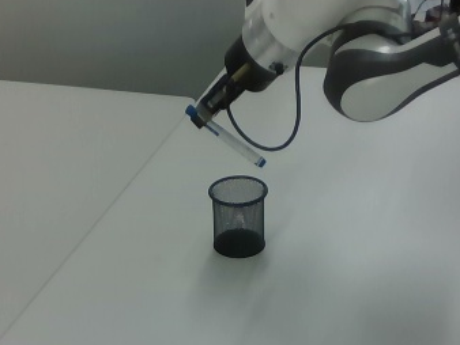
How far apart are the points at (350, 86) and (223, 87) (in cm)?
21.7
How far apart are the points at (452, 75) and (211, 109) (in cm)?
32.4
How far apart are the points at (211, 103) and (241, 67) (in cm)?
6.6
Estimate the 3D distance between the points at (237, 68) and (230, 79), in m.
0.021
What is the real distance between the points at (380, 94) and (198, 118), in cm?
32.4
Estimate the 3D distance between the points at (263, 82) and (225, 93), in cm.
5.6
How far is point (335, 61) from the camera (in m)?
0.983
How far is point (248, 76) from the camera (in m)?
1.094
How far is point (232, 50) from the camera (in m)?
1.100
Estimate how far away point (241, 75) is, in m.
1.098
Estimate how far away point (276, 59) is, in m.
1.049
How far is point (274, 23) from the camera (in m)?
1.017
